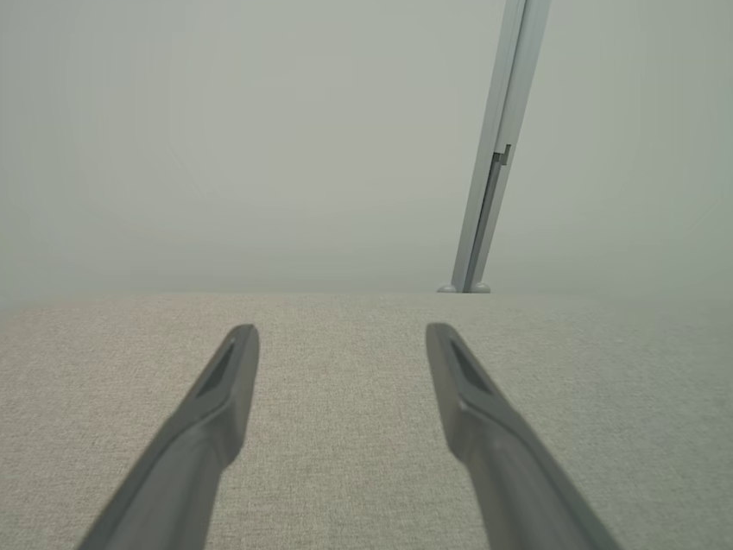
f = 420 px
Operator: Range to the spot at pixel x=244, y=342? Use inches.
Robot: 3.7 inches.
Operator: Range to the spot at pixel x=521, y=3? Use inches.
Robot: 26.2 inches.
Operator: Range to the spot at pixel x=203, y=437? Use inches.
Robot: 2.8 inches.
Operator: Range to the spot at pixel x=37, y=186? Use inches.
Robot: 25.6 inches.
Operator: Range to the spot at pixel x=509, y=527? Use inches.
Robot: 2.4 inches.
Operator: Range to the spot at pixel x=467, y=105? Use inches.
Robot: 28.0 inches.
